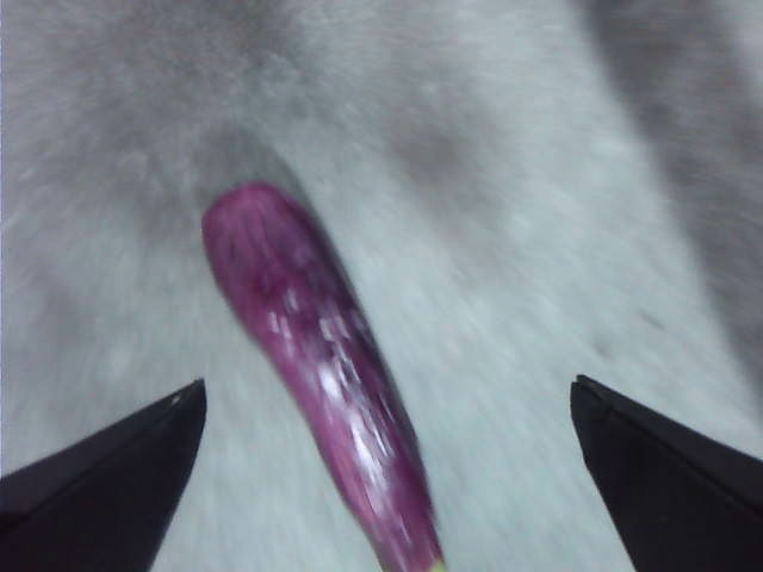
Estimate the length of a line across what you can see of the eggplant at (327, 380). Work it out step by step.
Real size ≈ 3.2 cm
Edge pixels: (295, 400), (378, 352)
Size in pixels = √((378 − 295)² + (400 − 352)²) = 96 px
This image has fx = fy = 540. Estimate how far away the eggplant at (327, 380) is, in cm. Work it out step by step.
Distance = focal length × real size / size in pixels = 540 × 3.2 / 96 = 18.0 cm
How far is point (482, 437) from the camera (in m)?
0.22
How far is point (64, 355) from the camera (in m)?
0.20
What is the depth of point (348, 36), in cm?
20.8
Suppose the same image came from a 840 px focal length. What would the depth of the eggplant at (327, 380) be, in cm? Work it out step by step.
Distance = focal length × real size / size in pixels = 840 × 3.2 / 96 = 28.0 cm
